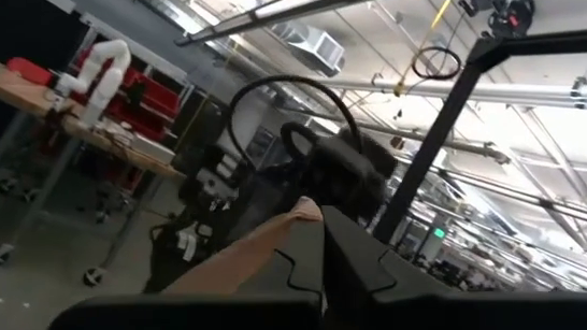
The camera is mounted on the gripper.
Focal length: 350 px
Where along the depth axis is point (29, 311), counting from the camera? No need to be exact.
193 centimeters
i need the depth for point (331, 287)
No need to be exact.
9 centimeters
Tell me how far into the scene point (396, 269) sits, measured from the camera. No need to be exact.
7 centimeters
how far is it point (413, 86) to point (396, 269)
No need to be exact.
418 centimeters
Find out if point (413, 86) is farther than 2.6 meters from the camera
Yes
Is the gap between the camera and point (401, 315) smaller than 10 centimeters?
Yes
